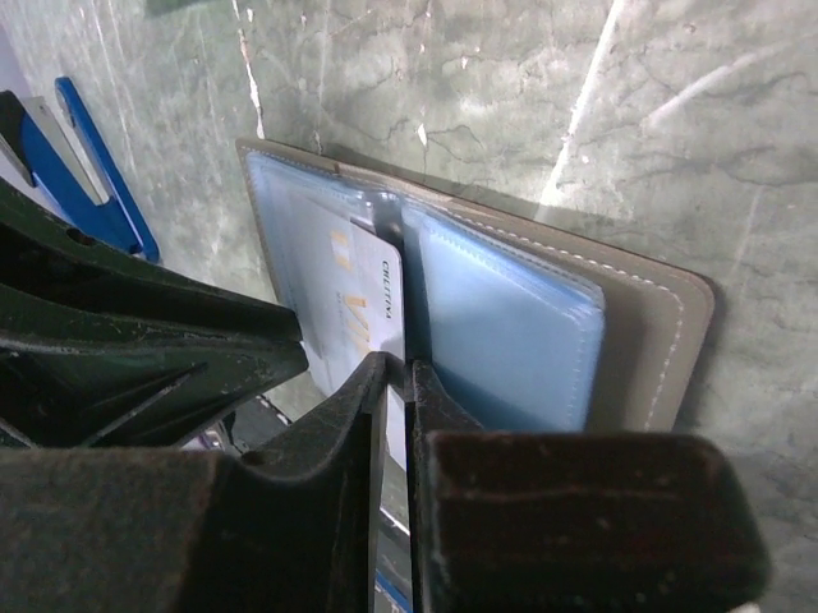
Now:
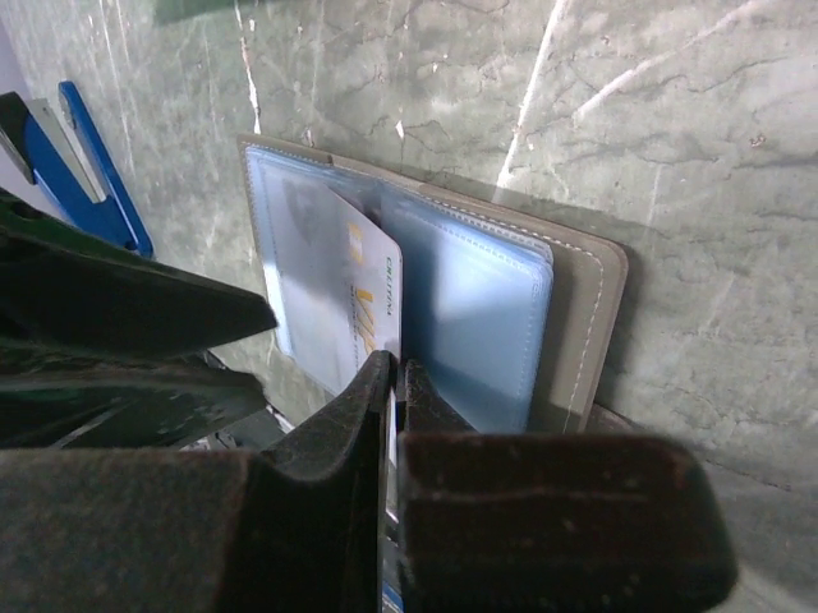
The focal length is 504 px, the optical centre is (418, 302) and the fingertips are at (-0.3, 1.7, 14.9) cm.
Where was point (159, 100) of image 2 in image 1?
[155, 97]
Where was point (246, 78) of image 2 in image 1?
[246, 74]
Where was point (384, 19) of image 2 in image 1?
[401, 6]
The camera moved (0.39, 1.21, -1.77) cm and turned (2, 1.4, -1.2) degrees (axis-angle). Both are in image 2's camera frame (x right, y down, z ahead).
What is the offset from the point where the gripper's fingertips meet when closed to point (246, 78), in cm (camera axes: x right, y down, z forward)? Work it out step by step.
Match in image 1: (246, 74)
Lens distortion: small, but the parallax is too slight for a reliable depth
Depth ≈ 19.1 cm
Right of the camera = (x − centre x) × depth / focal length = (246 − 418) × 19.1 / 504 = -6.5 cm
Down from the camera = (y − centre y) × depth / focal length = (78 − 302) × 19.1 / 504 = -8.5 cm
From the fingertips = (right, down, depth) − fingertips = (-6.5, -8.5, 19.1) − (-0.3, 1.7, 14.9) = (-6.2, -10.2, 4.2) cm
Between the fingers? no
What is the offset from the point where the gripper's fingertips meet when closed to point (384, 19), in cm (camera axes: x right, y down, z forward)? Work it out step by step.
Match in image 1: (401, 6)
Lens distortion: small, but the parallax is too slight for a reliable depth
Depth ≈ 13.0 cm
Right of the camera = (x − centre x) × depth / focal length = (384 − 418) × 13.0 / 504 = -0.9 cm
Down from the camera = (y − centre y) × depth / focal length = (19 − 302) × 13.0 / 504 = -7.3 cm
From the fingertips = (right, down, depth) − fingertips = (-0.9, -7.3, 13.0) − (-0.3, 1.7, 14.9) = (-0.6, -9.0, -1.9) cm
Between the fingers? no
